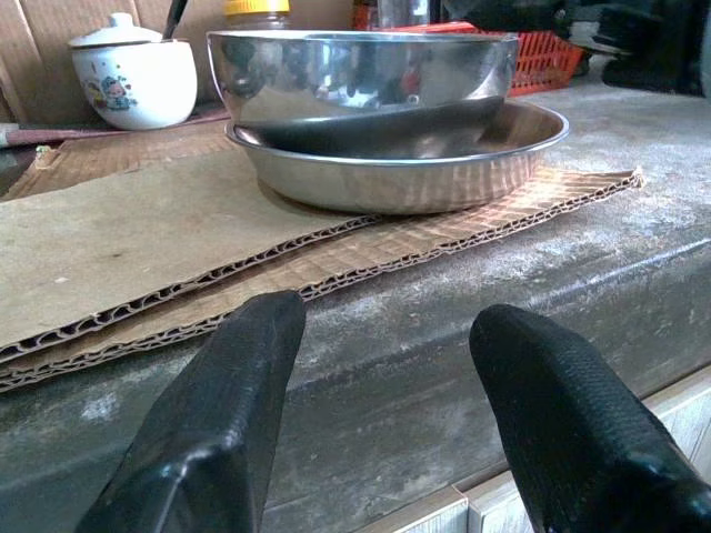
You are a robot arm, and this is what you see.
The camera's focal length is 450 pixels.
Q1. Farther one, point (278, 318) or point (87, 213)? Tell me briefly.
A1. Of the pair point (278, 318) and point (87, 213), the one farther out is point (87, 213).

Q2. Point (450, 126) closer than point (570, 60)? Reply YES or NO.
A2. YES

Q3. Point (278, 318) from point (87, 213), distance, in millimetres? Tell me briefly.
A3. Point (87, 213) lies at a distance from point (278, 318) of about 153mm.

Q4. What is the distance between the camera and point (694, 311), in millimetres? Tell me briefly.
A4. From where the picture was taken, point (694, 311) is about 190mm away.

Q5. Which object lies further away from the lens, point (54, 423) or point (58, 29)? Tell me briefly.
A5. Comparing point (54, 423) with point (58, 29), the object at greater depth is point (58, 29).

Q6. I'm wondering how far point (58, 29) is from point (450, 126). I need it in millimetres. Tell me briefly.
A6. Taking depth into account, point (450, 126) and point (58, 29) are 518mm apart.

